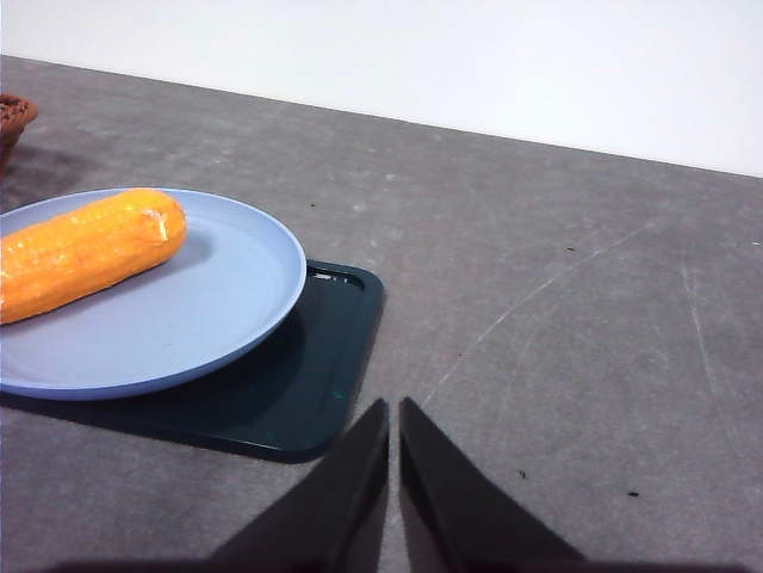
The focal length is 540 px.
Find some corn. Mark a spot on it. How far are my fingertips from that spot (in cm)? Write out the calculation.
Where the fingertips would meet: pixel (395, 414), depth ≈ 12.3 cm
Corn: pixel (84, 253), depth ≈ 29.5 cm
Forward = object depth − fingertip depth = 29.5 − 12.3 = 17.2 cm
Right of the fingertips ≈ -16.8 cm
Down from the fingertips ≈ -4.7 cm
Straight-line distance = √(forward² + right² + down²) = √(17.2² + (-16.8)² + (-4.7)²) = 24.5 cm
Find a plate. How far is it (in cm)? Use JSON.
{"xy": [228, 300], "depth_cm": 33.2}
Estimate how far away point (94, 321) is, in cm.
30.2
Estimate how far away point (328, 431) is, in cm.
25.8
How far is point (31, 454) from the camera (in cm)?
23.3
